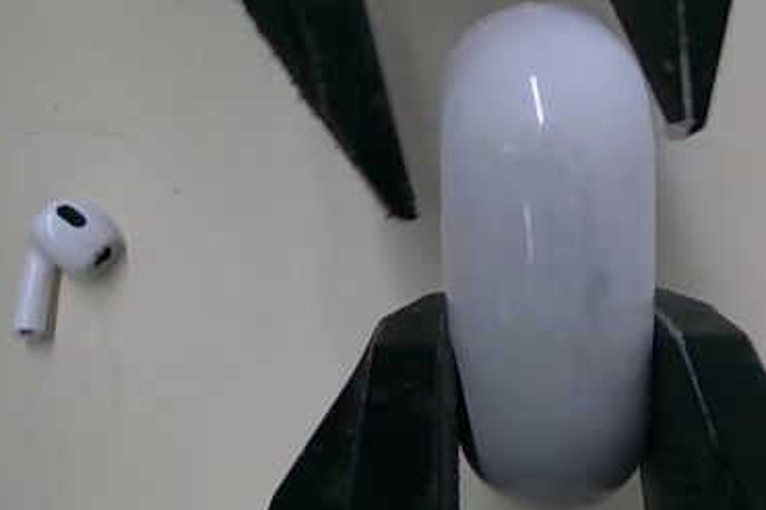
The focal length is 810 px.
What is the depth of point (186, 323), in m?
0.175
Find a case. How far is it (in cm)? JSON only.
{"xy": [550, 250], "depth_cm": 7.4}
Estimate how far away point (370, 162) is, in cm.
9.0
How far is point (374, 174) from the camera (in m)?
0.090
